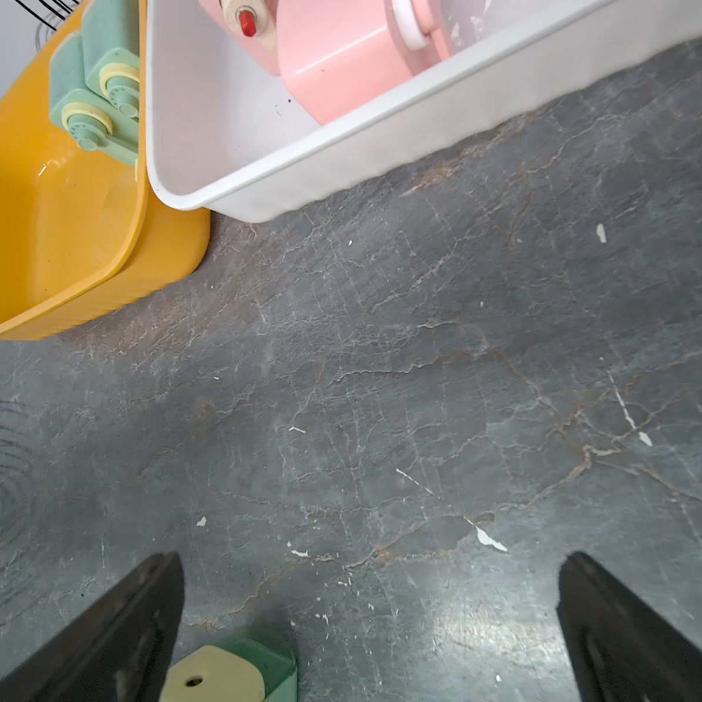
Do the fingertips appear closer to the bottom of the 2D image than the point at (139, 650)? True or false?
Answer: False.
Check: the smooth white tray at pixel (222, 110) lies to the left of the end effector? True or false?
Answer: true
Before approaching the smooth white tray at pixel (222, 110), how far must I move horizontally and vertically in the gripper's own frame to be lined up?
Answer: It's 11.7 centimeters left and 10.7 centimeters up in the gripper's frame.
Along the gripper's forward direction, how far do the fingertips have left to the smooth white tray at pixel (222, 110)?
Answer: 28.8 centimeters along the approach axis.
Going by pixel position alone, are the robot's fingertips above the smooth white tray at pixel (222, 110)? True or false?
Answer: False.
